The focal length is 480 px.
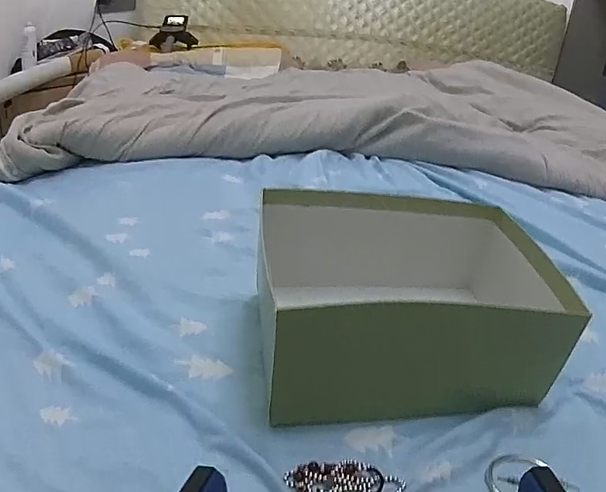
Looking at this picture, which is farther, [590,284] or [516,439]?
[590,284]

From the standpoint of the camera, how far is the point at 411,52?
5.815ft

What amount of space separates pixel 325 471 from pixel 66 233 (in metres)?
0.434

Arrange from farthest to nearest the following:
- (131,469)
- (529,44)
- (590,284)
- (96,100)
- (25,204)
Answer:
(529,44), (96,100), (25,204), (590,284), (131,469)

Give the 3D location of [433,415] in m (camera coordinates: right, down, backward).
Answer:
(0.100, 0.129, -0.340)

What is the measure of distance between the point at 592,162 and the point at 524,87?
443 mm

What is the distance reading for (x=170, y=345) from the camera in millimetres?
390

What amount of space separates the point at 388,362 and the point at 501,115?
106.8 centimetres

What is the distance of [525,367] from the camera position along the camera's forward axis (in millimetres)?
327

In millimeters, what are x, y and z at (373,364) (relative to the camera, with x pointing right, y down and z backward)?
(47, 79, -307)

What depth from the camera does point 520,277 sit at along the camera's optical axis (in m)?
0.410

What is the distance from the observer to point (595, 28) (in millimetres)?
1740

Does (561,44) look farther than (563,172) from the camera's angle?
Yes

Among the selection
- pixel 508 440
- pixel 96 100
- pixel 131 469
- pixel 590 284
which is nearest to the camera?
pixel 131 469

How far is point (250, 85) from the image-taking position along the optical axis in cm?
119.1

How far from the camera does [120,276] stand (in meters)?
0.474

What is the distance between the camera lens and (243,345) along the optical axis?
0.400 meters

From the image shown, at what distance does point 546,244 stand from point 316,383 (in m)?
0.488

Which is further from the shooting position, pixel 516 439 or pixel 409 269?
pixel 409 269

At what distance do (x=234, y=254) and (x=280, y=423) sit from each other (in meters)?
0.244

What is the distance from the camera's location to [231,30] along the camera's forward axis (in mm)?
1668

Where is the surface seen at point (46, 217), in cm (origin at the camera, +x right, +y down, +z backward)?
(-34.0, -5.3, -56.9)

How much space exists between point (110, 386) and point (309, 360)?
17.0cm
